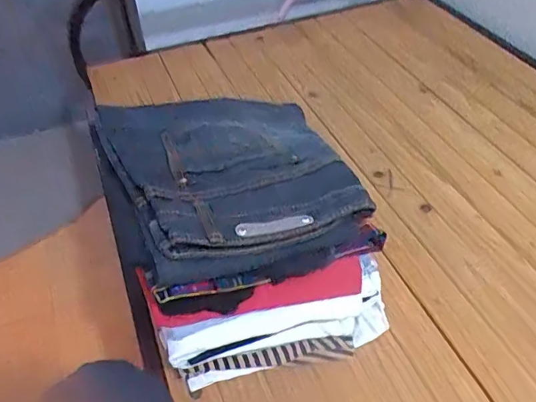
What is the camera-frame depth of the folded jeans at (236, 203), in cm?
53.2
